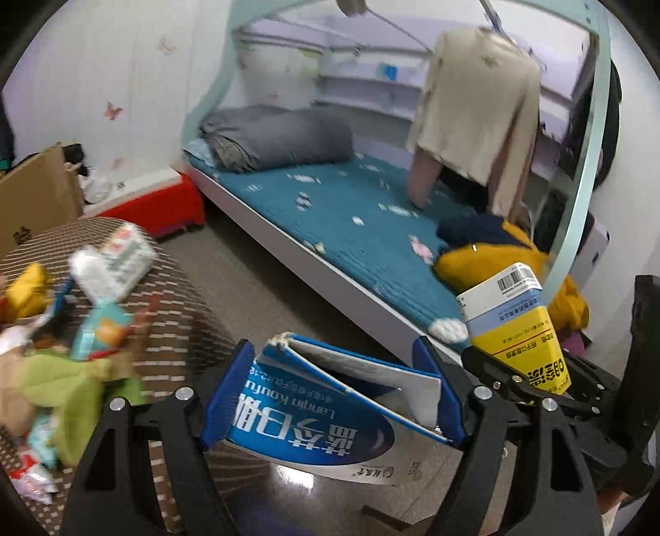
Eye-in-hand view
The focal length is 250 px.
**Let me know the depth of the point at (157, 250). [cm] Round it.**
That's 23 cm.

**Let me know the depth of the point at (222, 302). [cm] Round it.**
That's 107 cm.

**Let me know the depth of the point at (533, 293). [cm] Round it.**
That's 12 cm.

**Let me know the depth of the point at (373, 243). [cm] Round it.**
That's 80 cm.

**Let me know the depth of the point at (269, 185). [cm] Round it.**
That's 108 cm.

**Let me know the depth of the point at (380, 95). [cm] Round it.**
That's 146 cm.

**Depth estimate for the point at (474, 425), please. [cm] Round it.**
Its depth is about 6 cm.

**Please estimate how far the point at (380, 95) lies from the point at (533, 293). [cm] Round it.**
Somewhere around 187 cm.

